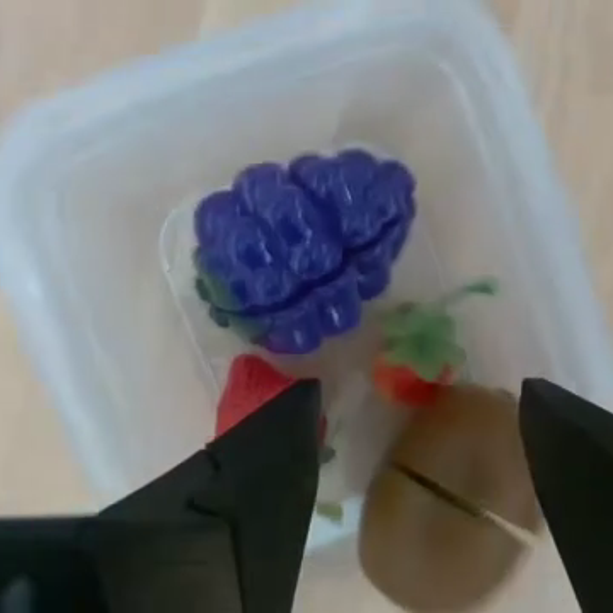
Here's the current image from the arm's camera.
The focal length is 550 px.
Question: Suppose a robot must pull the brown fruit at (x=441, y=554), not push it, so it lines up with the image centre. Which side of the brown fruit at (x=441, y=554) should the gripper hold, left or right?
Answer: left

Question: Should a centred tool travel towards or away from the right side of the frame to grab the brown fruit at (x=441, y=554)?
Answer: towards

